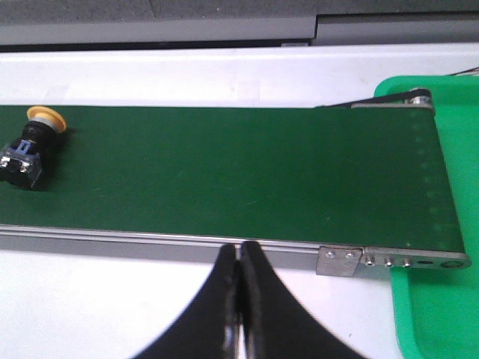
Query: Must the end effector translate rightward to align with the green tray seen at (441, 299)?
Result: Yes.
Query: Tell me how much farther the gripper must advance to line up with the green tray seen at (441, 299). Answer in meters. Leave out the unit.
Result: 0.174
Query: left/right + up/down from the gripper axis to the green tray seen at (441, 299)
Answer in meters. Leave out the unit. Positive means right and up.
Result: 0.179, -0.153
